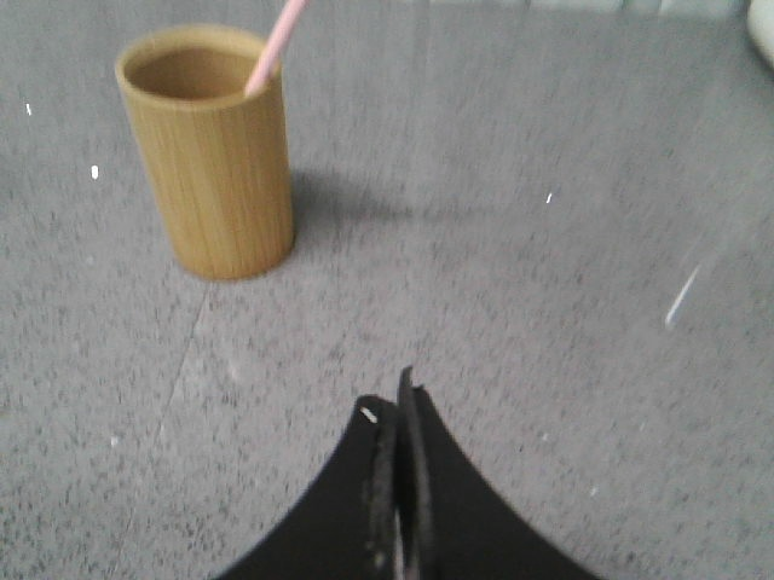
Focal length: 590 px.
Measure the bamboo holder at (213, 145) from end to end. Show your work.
Real span ≈ 14.6 cm
Opposite edges: (184, 26), (258, 273)
Apparent span = √((258 − 184)² + (273 − 26)²) = 258 px
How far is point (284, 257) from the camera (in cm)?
39.0
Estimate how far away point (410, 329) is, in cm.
35.7
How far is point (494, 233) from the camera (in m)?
0.415
